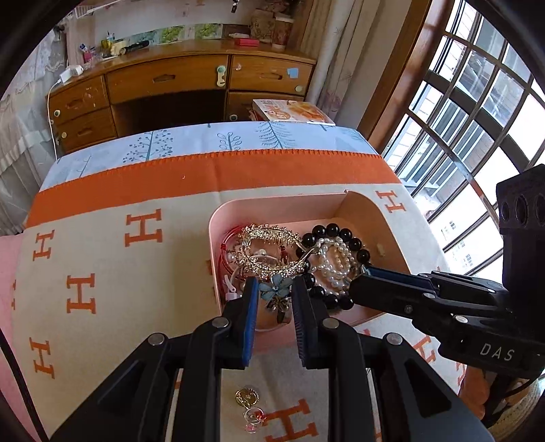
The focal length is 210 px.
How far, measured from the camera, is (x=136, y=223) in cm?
20.1

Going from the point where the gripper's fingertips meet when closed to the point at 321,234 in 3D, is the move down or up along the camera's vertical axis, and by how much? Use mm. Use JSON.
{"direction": "up", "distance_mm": 31}

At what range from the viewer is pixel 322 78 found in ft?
2.254

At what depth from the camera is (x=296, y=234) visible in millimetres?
205

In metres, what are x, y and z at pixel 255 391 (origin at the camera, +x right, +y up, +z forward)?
(-0.013, -0.135, 0.138)

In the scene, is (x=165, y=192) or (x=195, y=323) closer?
(x=195, y=323)

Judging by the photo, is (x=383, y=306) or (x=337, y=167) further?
(x=337, y=167)

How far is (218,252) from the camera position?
0.183 meters

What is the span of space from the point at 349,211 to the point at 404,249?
10.5cm

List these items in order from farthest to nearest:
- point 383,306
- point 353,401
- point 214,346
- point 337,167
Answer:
point 337,167 → point 383,306 → point 214,346 → point 353,401

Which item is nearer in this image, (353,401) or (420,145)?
(353,401)

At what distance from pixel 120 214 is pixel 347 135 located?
0.431 m

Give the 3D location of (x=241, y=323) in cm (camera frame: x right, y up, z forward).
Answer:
(-1.2, -3.9, 8.1)

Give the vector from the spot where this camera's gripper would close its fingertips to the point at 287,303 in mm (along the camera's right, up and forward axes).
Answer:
(14, -23, 29)

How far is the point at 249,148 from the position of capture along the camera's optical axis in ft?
0.992

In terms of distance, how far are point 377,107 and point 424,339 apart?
0.756 metres

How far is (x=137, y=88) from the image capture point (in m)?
0.539

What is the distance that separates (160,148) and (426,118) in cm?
82.1

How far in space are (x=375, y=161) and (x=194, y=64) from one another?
70.4 centimetres

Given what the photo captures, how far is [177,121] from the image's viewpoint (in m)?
0.796

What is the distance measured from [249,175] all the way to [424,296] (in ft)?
0.780

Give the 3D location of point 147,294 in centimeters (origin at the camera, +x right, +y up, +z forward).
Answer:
(-11.6, -6.0, 16.5)

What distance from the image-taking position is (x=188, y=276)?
0.601ft

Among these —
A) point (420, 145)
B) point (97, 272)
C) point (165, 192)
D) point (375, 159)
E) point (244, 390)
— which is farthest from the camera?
point (420, 145)

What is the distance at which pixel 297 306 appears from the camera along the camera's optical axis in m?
0.097

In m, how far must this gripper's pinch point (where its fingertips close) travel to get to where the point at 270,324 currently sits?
0.058

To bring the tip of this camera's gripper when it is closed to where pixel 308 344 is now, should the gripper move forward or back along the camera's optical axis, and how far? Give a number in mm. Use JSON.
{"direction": "back", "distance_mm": 60}
